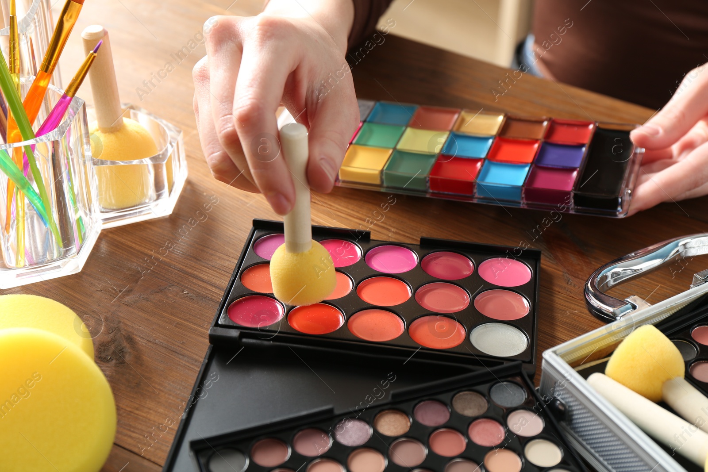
### How long would the clear plastic palette case at column 492, row 157 be if I held it up to a ruler?
Options: 0.083 meters | 0.170 meters | 0.243 meters | 0.119 meters
0.170 meters

### Which would be longer on a tape measure, the eyeshadow palette at column 394, row 298 or the sponge applicator at column 115, row 135?
Options: the eyeshadow palette | the sponge applicator
the eyeshadow palette

### Which one is less deep in the scene, the clear plastic palette case at column 492, row 157 or the eyeshadow palette at column 394, row 298?
Options: the clear plastic palette case | the eyeshadow palette
the eyeshadow palette

